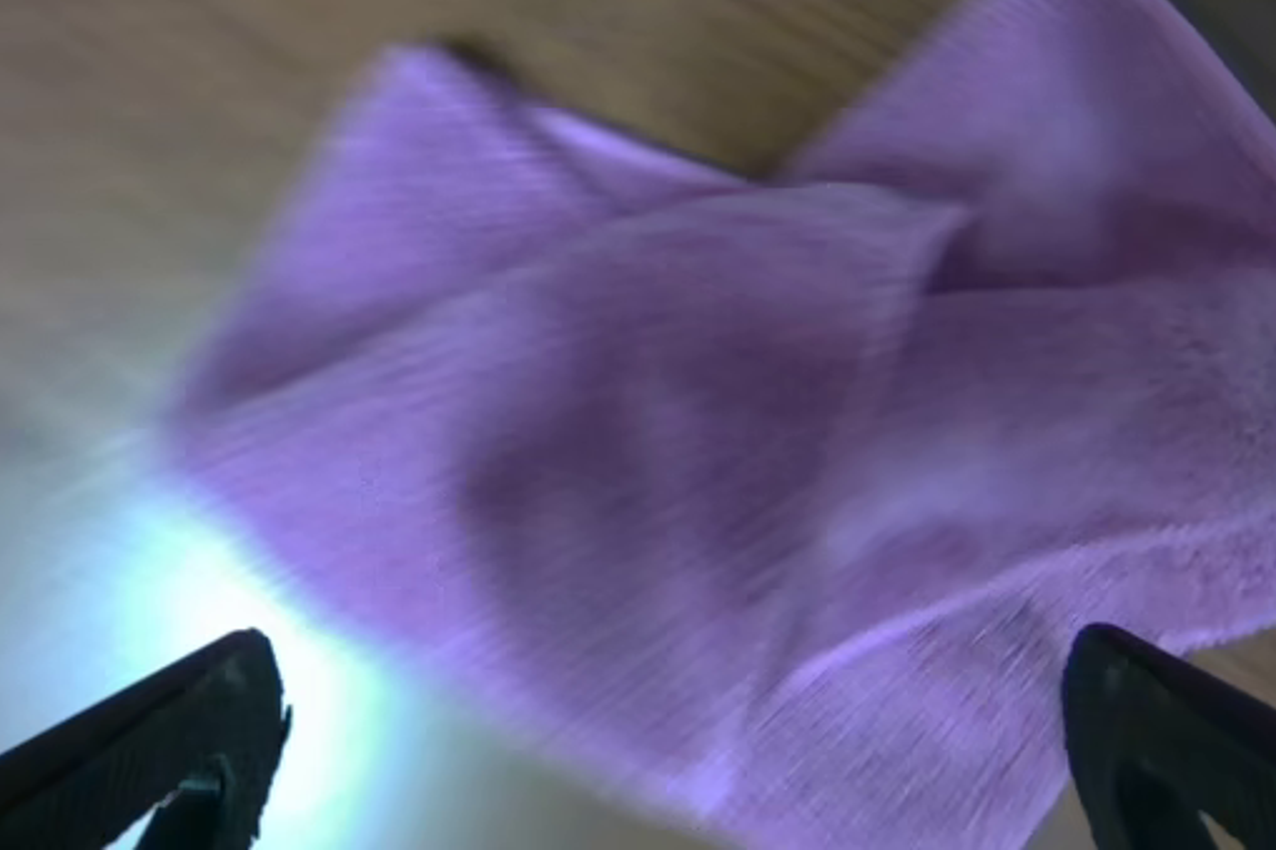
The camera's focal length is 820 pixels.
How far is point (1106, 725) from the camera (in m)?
0.083
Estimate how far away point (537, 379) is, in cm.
16.7
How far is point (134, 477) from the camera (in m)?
0.174
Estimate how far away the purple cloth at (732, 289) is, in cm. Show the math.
Actual size ~ 22.0 cm
Edge pixels: (396, 54), (1230, 638)
Size in pixels = sqrt((1230 - 396)**2 + (638 - 54)**2) = 1018 px
Depth = focal length * actual size / size in pixels = 820 * 22.0 / 1018 = 17.7 cm
